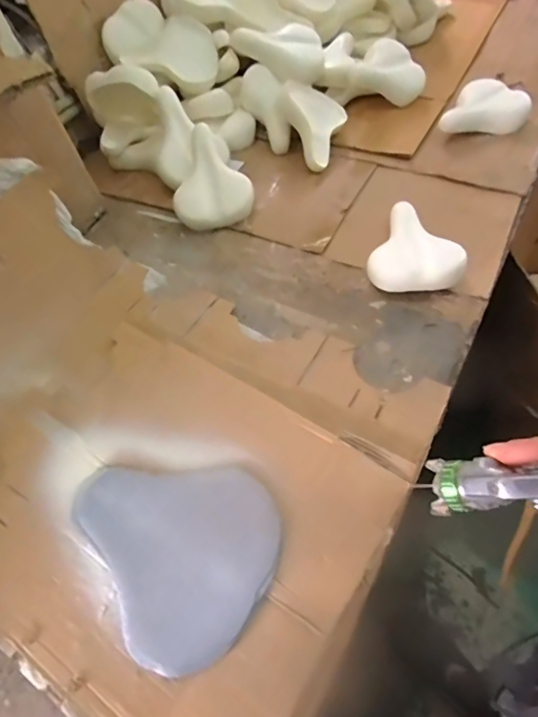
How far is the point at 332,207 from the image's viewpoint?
1171 millimetres

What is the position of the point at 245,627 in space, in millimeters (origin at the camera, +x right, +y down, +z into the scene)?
(-31, 355, 625)

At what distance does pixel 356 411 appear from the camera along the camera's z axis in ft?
2.584

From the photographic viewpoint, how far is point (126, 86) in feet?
4.070

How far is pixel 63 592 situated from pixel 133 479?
17.9 cm

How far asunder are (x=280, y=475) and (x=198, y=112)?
1120 millimetres

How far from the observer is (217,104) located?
1.361 meters

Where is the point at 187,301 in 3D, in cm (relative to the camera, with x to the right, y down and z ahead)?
(-16.9, -11.9, 98.6)

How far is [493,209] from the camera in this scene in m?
1.149

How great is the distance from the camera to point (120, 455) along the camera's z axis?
0.782 metres

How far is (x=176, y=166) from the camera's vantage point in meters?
1.248

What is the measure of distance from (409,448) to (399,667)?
0.755m

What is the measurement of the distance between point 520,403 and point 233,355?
2.694 feet

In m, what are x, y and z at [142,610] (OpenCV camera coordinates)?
(-0.172, 0.344, 0.647)

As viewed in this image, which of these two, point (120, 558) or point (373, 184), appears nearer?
point (120, 558)

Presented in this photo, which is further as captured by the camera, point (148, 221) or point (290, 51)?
point (290, 51)

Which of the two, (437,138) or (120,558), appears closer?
(120,558)

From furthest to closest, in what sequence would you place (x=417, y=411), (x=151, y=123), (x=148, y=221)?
1. (x=151, y=123)
2. (x=148, y=221)
3. (x=417, y=411)

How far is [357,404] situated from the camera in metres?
0.798

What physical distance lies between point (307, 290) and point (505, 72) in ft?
4.161

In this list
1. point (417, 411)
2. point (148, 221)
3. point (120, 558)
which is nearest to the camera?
point (120, 558)

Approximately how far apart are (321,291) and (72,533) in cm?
64.5

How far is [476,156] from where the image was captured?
1231 mm
